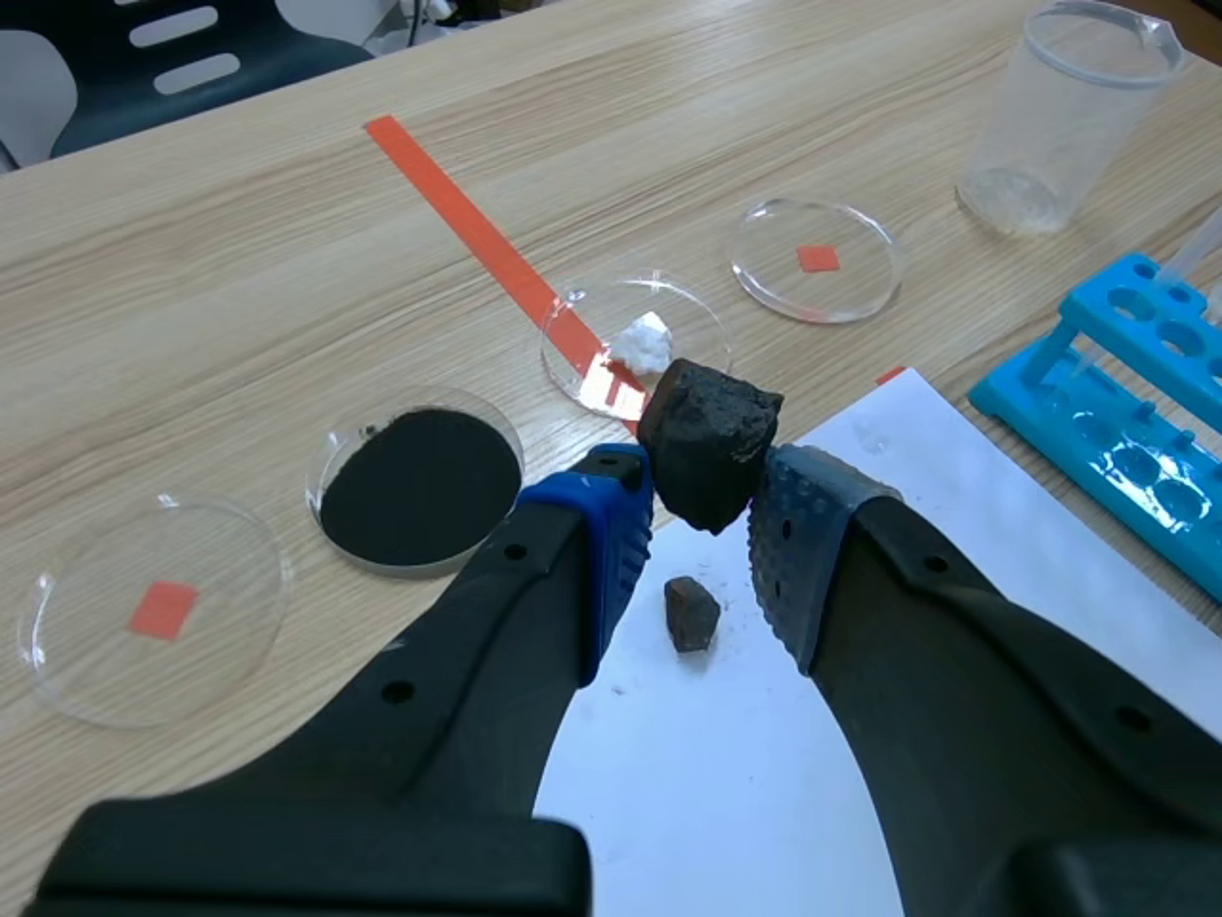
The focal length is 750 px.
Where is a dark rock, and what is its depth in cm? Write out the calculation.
Position in the image: (707, 430)
Opposite edges: (676, 514), (728, 377)
Span in the image = √((728 - 676)² + (514 - 377)²) = 147 px
Real span ≈ 2.8 cm
Distance = focal length × real span / span in the image = 750 × 2.8 / 147 = 14.3 cm
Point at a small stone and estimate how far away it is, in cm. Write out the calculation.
Position in the image: (694, 612)
Opposite edges: (692, 579), (692, 650)
Span in the image = 650 - 579 = 71 px
Real span ≈ 2.5 cm
Distance = focal length × real span / span in the image = 750 × 2.5 / 71 = 26.4 cm
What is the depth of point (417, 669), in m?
0.08
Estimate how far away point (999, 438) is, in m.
0.34
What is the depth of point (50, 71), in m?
0.84
